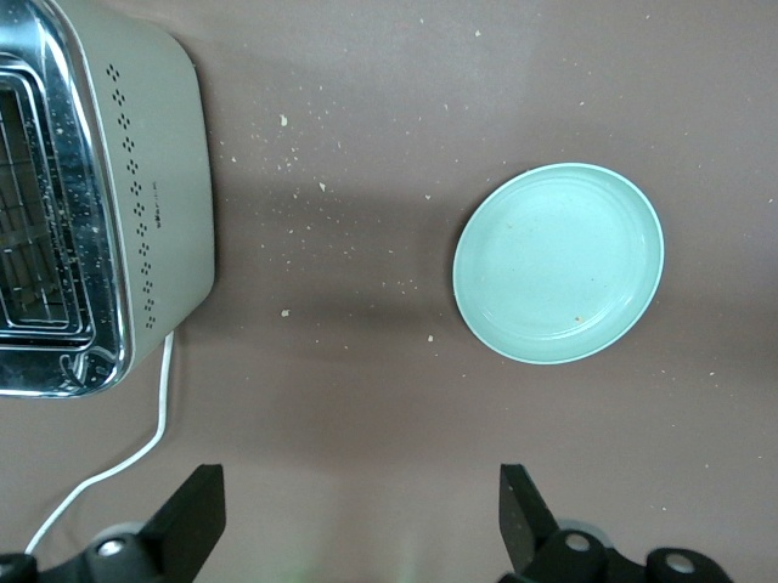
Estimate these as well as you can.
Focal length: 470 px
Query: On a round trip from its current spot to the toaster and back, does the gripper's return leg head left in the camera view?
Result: no
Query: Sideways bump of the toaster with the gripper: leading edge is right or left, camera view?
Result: left
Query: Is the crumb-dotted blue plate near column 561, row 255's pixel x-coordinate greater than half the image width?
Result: yes
